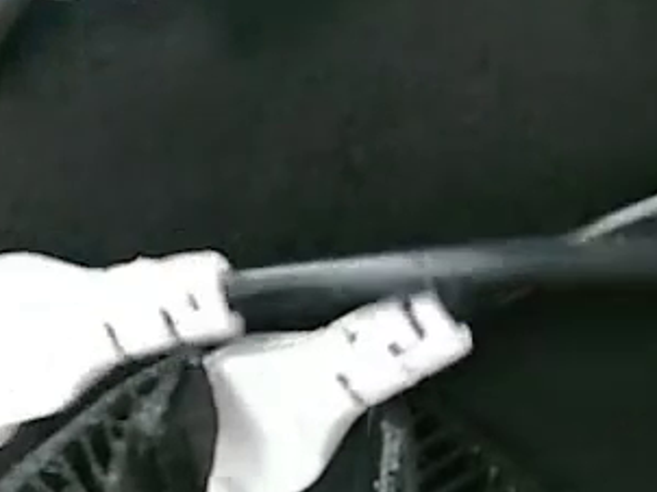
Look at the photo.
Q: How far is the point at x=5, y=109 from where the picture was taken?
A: 4.3 in
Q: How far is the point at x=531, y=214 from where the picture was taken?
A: 4.3 in
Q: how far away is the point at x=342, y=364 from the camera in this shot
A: 4.3 in
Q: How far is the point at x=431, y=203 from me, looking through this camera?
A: 4.3 in
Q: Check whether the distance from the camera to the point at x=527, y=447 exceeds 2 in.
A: Yes
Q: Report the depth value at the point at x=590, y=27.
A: 4.0 in
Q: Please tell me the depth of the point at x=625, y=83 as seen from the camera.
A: 4.0 in
